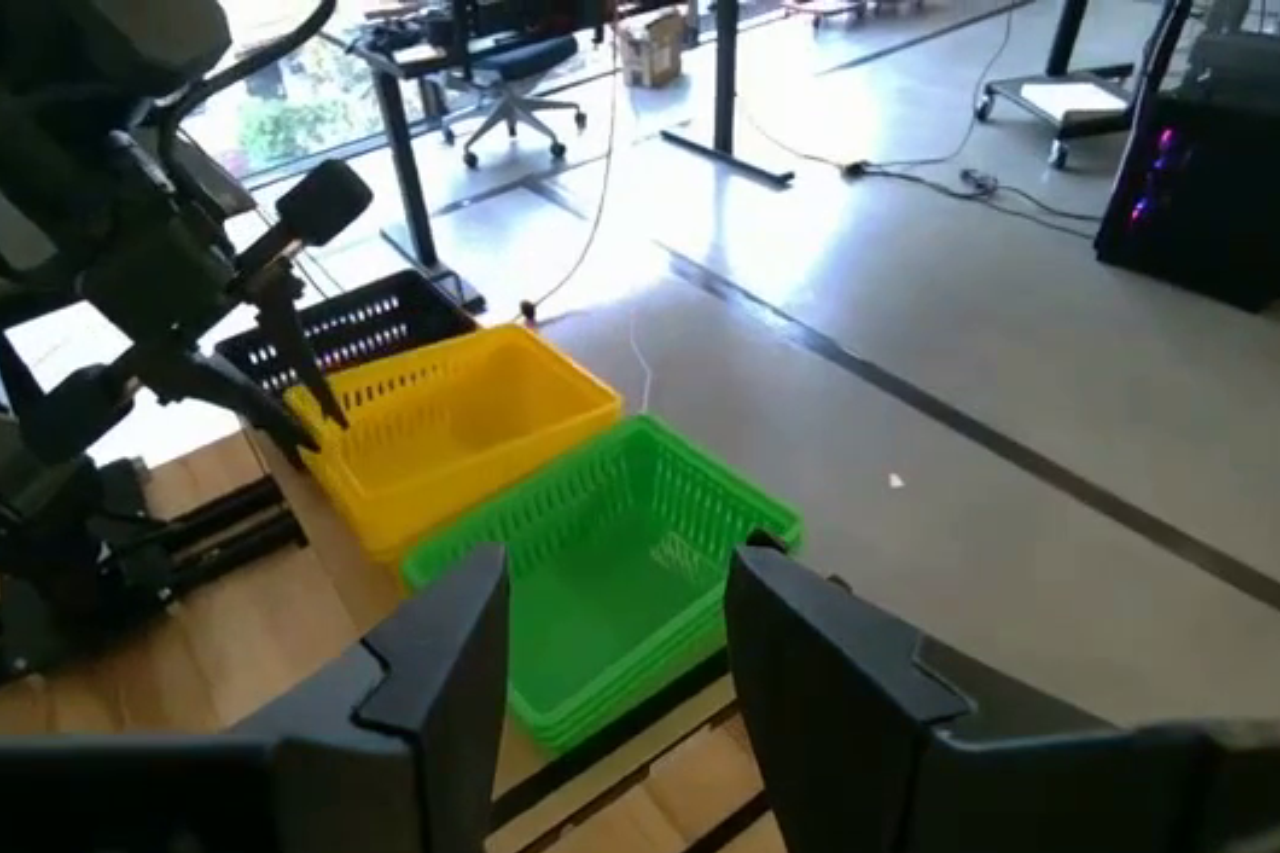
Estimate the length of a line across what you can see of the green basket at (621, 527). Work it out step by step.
True size ≈ 12.1 cm
Opposite edges: (546, 467), (683, 670)
Size in the image = √((683 − 546)² + (670 − 467)²) = 245 px
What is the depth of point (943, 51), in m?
4.083
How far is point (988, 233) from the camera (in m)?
2.662
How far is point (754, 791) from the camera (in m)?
0.478
